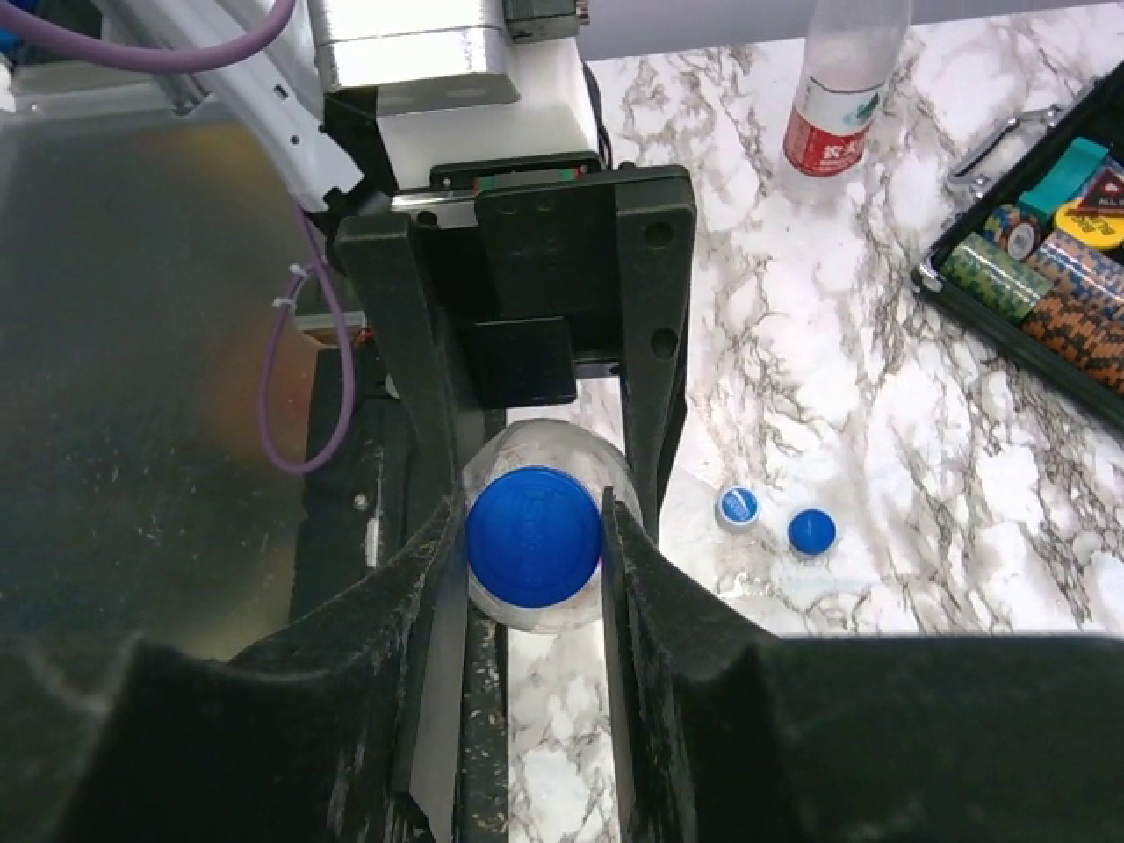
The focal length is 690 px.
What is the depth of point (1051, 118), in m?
0.568
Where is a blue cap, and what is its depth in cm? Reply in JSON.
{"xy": [533, 527], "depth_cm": 14.4}
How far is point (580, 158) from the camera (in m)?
0.194
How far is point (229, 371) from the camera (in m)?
0.580
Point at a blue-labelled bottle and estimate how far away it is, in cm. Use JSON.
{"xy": [536, 482], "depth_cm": 14.5}
